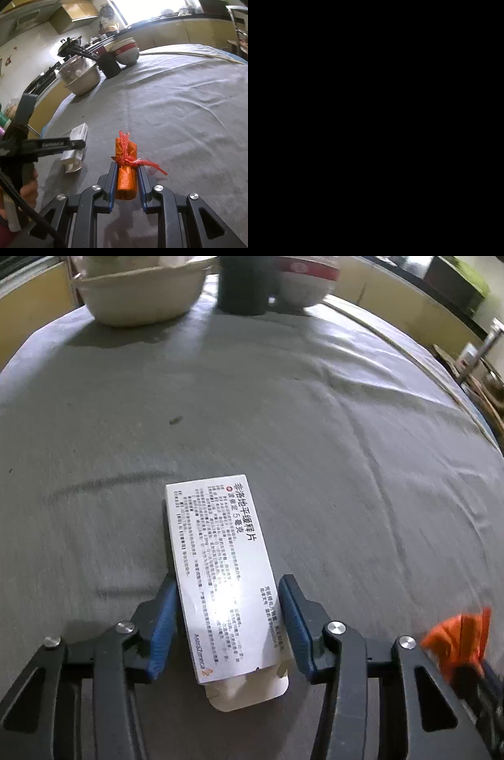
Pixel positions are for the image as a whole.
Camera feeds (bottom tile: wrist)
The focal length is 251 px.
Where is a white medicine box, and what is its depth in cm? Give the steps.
Pixel: (224, 584)
Endpoints: (181, 601), (274, 580)
Size in pixels = sqrt((274 - 181)^2 + (601 - 580)^2) = 95 px
Real size: about 4.4 cm
Distance from the camera = focal length * real size / size in pixels = 251 * 4.4 / 95 = 11.6 cm
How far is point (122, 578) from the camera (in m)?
0.13
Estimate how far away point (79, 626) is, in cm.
11.3
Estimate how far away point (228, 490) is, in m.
0.13
